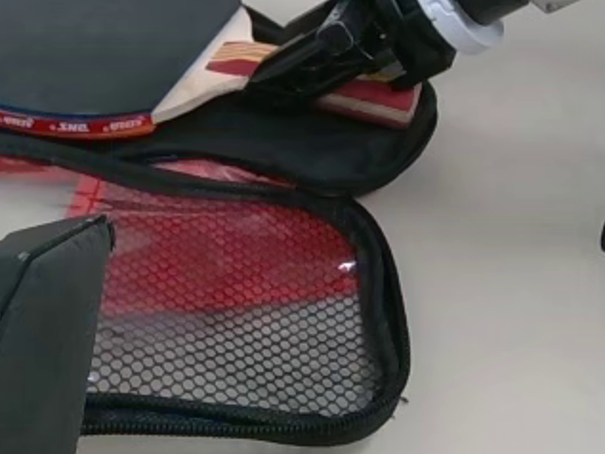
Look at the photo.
point (224, 27) distance from viewpoint ... 15 in
range to point (250, 77) ... 14 in
range to point (415, 350) ... 10 in
closer one (point (138, 29), point (35, 113)) ... Point (35, 113)
